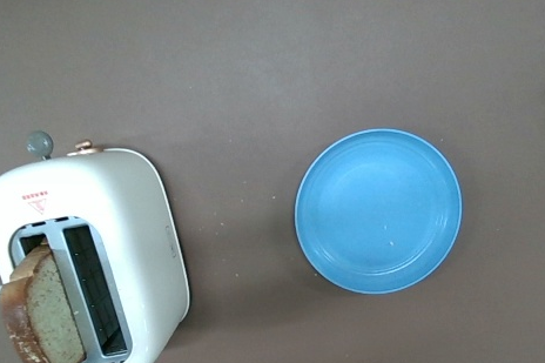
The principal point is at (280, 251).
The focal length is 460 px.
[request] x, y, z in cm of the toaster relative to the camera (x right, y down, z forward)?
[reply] (-16.4, -4.3, 40.1)
